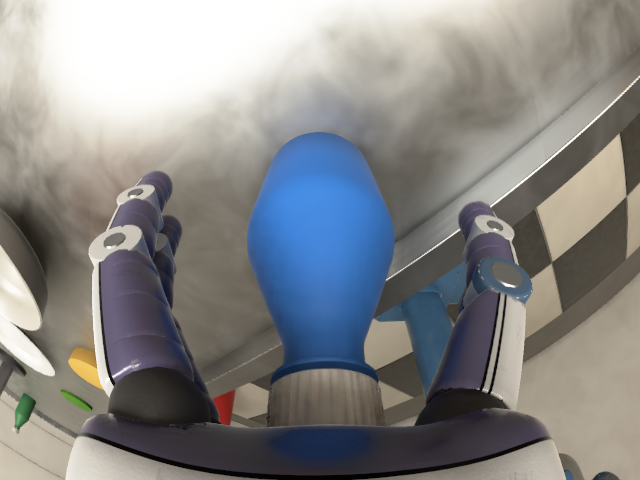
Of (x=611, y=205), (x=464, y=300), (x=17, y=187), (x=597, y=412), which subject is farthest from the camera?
(x=597, y=412)

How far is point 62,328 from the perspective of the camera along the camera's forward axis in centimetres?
30.4

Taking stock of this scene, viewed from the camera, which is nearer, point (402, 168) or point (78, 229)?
point (402, 168)

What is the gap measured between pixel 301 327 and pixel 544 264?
1906mm

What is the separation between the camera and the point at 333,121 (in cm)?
16.8

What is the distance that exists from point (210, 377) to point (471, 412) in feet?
1.071

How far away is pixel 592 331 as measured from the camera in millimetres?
1730

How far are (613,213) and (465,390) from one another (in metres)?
2.179

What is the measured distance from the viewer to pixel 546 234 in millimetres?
1281

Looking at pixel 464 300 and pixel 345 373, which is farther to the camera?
pixel 464 300

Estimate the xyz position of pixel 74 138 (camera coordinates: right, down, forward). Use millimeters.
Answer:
(-189, -78, 161)

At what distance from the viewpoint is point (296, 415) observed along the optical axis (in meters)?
0.055

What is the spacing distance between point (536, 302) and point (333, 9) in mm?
2167

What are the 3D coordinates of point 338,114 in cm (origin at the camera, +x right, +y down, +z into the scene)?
(1.1, -7.6, 16.6)

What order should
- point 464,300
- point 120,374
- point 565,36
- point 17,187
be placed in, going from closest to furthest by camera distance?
point 120,374 < point 464,300 < point 565,36 < point 17,187

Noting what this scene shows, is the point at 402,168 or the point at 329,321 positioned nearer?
the point at 329,321

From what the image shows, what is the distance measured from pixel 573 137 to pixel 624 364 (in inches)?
112.19

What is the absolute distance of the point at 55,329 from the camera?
0.308 meters

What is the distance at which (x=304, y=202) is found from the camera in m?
0.102

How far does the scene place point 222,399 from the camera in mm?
1839

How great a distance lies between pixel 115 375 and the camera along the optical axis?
0.038 m

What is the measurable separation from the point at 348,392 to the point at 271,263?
5.1 cm

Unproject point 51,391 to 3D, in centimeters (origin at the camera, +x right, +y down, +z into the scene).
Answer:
(-77.8, 43.9, 51.1)
